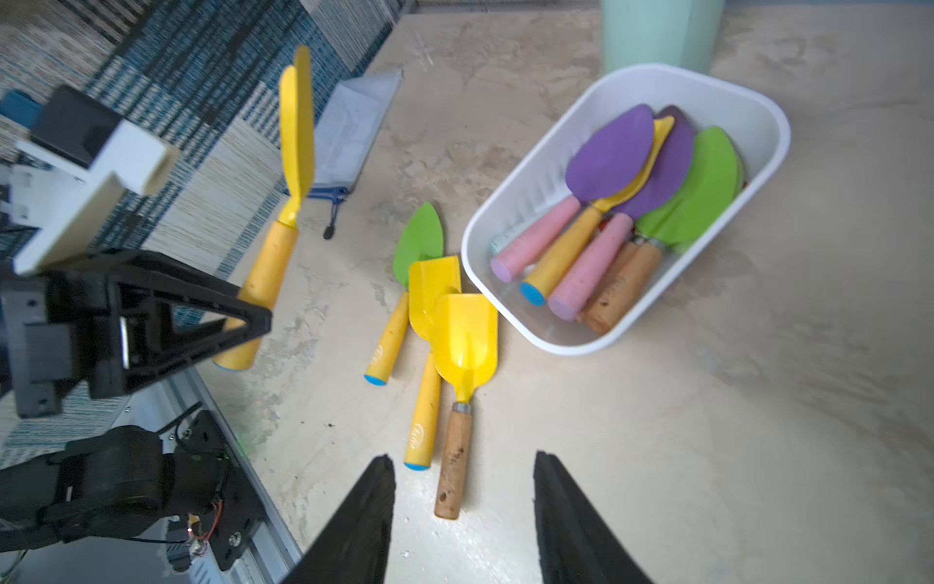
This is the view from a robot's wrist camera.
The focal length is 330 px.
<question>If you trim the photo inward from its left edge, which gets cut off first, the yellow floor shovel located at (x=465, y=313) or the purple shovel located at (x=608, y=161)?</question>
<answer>the yellow floor shovel</answer>
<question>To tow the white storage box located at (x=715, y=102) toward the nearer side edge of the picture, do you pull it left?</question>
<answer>no</answer>
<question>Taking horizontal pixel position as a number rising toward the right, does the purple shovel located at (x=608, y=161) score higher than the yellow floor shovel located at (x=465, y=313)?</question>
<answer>yes</answer>
